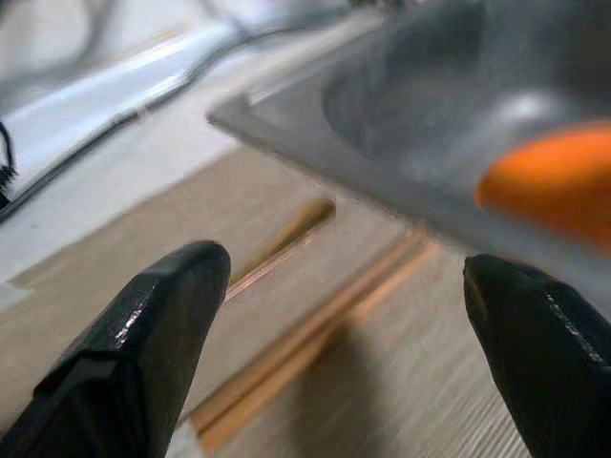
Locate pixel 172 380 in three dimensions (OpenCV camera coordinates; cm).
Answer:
(-2.6, 2.8, 7.1)

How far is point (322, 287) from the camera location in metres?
0.168

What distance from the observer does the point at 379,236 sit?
18.6 centimetres

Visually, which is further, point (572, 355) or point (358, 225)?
point (358, 225)

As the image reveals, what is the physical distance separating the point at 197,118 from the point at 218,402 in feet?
0.756

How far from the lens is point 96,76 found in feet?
0.945

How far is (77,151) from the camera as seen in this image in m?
0.280

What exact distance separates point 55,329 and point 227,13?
29.6cm

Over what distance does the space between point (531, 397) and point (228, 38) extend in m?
0.361

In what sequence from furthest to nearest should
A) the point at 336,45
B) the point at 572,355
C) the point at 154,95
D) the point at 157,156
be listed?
the point at 336,45 → the point at 154,95 → the point at 157,156 → the point at 572,355

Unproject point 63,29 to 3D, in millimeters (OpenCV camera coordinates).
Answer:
(-177, -147, 270)

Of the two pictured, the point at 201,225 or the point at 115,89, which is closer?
the point at 201,225

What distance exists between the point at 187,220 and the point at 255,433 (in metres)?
0.125

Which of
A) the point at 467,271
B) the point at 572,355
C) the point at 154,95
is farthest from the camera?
the point at 154,95

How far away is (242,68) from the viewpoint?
0.357 metres

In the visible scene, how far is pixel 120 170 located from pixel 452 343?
23.7 cm

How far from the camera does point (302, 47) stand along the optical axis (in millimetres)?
373

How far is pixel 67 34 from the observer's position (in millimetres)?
273

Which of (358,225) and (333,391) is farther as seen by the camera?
(358,225)

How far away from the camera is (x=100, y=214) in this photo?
0.232m

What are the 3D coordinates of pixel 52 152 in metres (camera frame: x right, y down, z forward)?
(-0.186, -0.059, 0.273)

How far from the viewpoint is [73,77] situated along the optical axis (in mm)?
281

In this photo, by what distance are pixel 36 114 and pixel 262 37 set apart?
20.2 cm
